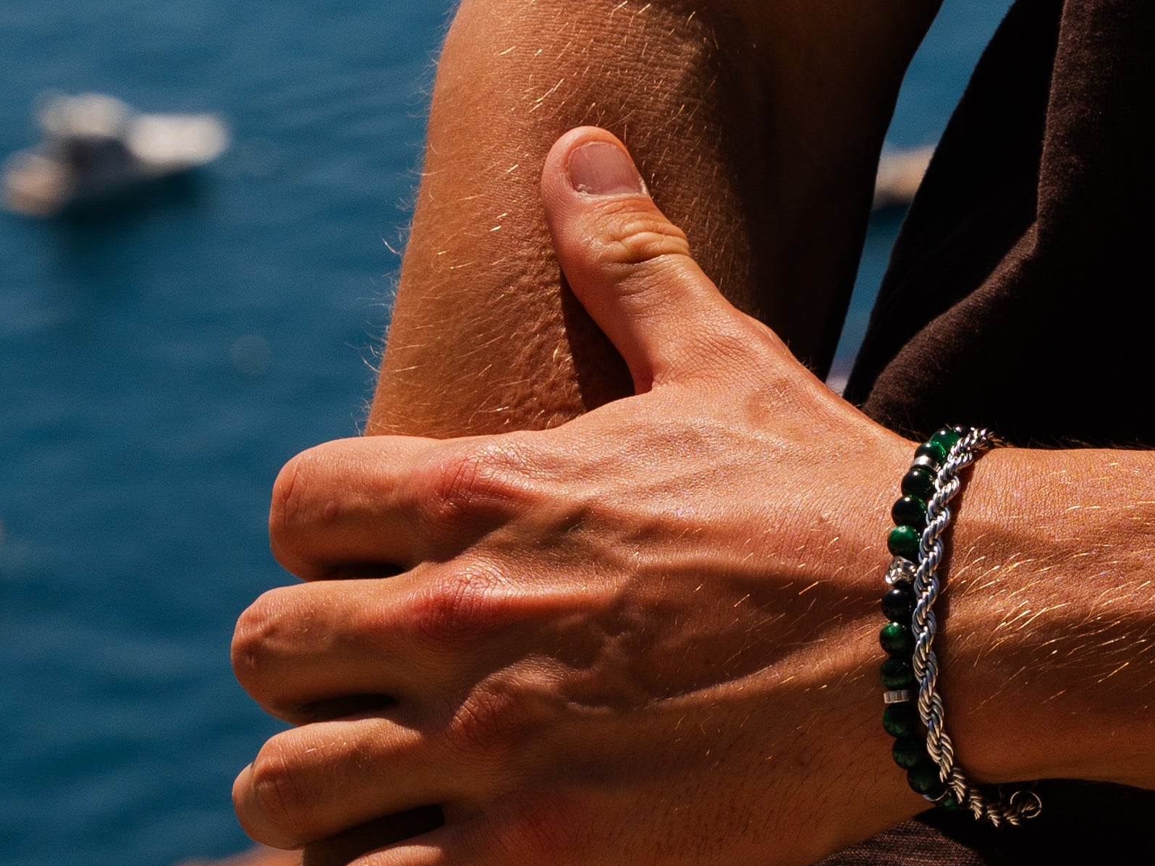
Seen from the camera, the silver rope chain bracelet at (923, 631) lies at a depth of 75 cm.
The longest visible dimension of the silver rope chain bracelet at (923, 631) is 7 cm.
